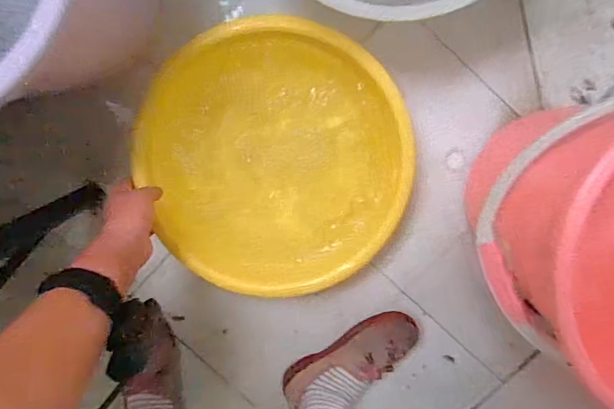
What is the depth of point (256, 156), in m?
0.53
